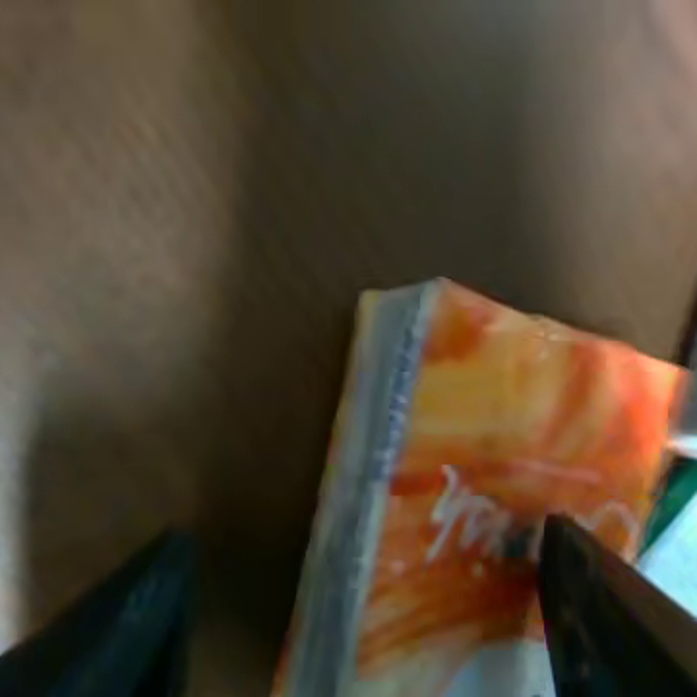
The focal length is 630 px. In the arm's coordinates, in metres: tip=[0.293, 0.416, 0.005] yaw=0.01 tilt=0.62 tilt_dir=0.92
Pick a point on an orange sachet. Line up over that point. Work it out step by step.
Orange sachet: pixel (484, 483)
Spot straight below the gripper: (351, 576)
Offset right in the picture ≈ 0.013 m
Offset up in the picture ≈ 0.016 m
Picture right, in the arm's axes = (cos(yaw), sin(yaw)) = (cos(0.01), sin(0.01)) = (1.000, 0.010)
Picture up, in the arm's axes = (-sin(yaw), cos(yaw)) = (-0.010, 1.000)
Move = offset right × picture right + offset up × picture up = 0.013 × (1.000, 0.010) + 0.016 × (-0.010, 1.000) = (0.013, 0.016) m
Target = tip + move = (0.293, 0.416) + (0.013, 0.016) = (0.306, 0.432) m
Distance to move = √(0.013² + 0.016²) = 0.021 m
Lined up before the move (within 0.02 m)? 0.021 ≥ 0.02, so no
